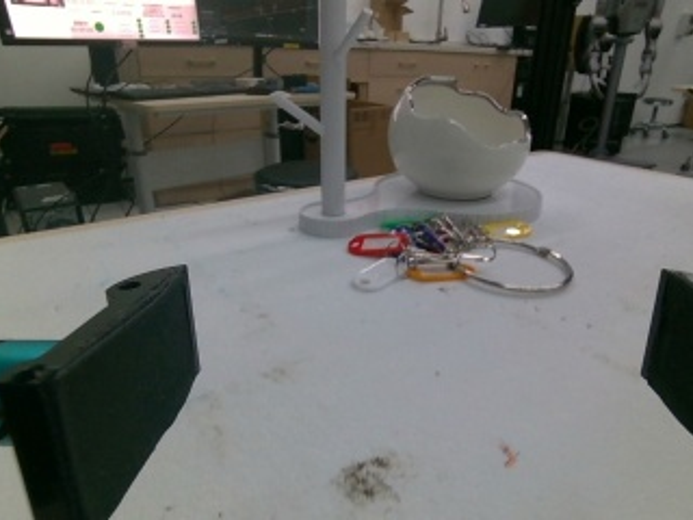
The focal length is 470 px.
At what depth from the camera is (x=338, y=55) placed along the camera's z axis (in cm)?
34.8

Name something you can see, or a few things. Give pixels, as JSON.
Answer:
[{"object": "ring", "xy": [518, 267]}]

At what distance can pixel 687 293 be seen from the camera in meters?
0.076

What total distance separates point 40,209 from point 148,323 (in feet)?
5.287

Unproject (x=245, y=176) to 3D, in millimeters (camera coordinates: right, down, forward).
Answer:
(-429, -358, 2045)

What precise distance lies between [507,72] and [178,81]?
219.4 cm

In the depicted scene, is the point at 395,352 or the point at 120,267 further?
the point at 120,267

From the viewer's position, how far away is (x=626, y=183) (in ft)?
1.871

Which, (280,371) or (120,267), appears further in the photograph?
(120,267)

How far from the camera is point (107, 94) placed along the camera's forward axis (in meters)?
1.455

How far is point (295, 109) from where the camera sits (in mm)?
367

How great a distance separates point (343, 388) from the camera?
0.697ft

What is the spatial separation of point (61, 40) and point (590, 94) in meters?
3.252

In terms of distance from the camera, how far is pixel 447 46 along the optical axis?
113.89 inches

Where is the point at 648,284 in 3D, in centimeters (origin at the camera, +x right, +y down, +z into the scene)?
(20.6, 1.7, 30.8)

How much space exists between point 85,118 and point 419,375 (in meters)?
2.575

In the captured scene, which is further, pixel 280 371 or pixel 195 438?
pixel 280 371

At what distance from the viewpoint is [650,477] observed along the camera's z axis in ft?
0.540
